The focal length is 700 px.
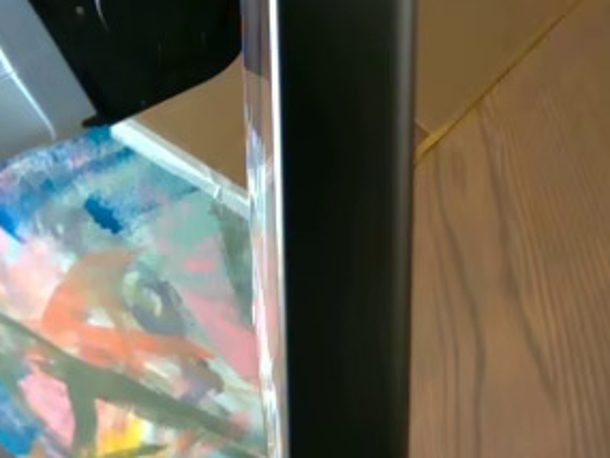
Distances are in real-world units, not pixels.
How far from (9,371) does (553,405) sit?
995mm

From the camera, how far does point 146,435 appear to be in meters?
1.233

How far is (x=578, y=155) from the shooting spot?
0.558 m

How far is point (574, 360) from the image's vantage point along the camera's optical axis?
434 millimetres

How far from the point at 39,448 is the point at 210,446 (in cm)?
33.6

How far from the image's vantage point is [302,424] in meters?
0.054

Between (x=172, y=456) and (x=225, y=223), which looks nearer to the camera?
(x=225, y=223)

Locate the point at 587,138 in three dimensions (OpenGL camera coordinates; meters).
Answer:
(0.224, 0.072, -0.560)

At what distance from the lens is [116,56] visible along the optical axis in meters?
0.221

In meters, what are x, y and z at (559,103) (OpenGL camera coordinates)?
(0.226, 0.110, -0.627)

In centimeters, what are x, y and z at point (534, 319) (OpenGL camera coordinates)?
(16.1, -6.5, -49.1)

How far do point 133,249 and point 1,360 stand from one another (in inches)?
14.45

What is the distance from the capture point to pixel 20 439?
4.164ft

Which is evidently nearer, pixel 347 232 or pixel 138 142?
pixel 347 232

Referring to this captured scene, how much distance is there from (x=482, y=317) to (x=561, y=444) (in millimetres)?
153

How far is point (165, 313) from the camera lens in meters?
1.057

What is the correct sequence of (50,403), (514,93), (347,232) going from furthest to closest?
1. (50,403)
2. (514,93)
3. (347,232)

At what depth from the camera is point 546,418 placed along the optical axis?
428 millimetres

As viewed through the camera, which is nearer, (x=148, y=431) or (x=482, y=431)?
(x=482, y=431)

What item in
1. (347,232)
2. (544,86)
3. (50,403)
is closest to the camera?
(347,232)

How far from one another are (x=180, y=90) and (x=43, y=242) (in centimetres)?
84.3

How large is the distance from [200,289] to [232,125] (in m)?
0.286

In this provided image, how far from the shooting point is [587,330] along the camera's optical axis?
440mm
